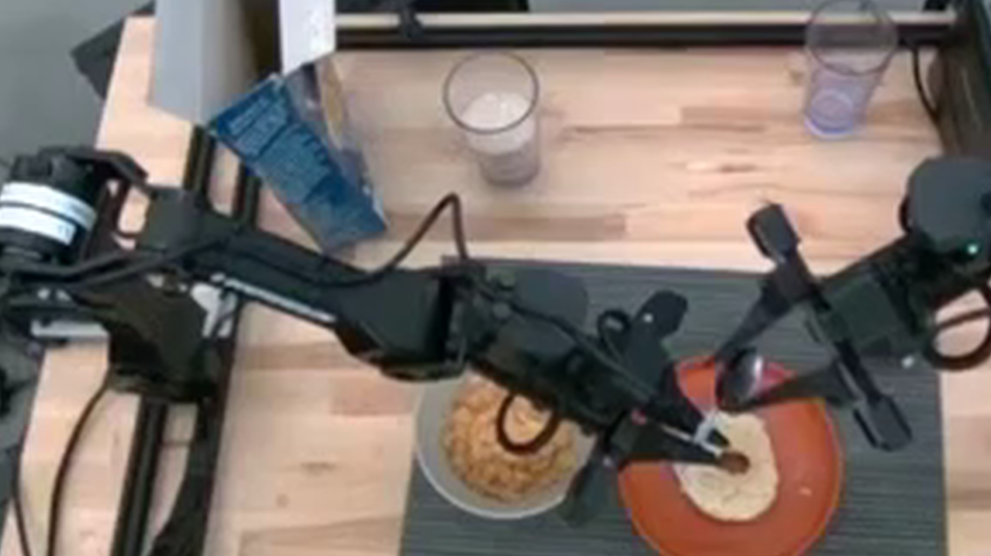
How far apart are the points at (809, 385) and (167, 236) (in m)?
0.416
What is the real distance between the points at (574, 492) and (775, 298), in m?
0.197
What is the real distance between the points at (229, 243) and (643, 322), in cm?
28.1
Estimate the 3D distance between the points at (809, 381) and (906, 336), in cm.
8.4
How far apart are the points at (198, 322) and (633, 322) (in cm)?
40.2
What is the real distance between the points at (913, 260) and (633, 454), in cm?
24.5
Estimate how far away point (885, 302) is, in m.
0.670
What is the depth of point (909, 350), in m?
0.675
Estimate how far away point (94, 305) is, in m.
0.792
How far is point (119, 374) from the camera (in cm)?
92.0
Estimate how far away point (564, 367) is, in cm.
79.9
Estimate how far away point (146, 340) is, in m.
0.865
